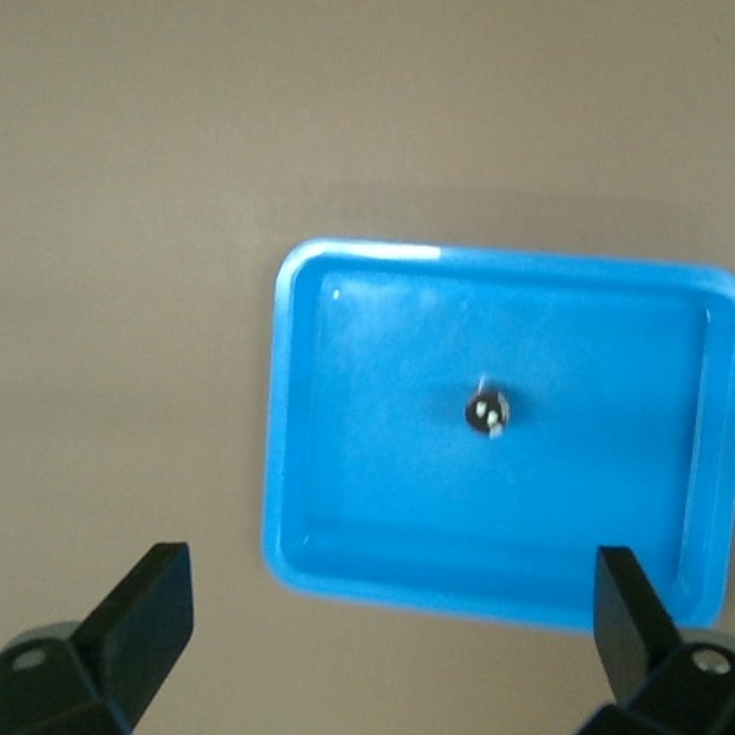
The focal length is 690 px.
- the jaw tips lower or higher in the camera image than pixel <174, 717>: higher
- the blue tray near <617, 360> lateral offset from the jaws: 0.14 m right
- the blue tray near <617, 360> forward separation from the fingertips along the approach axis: 0.33 m
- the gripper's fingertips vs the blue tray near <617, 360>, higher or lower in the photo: lower
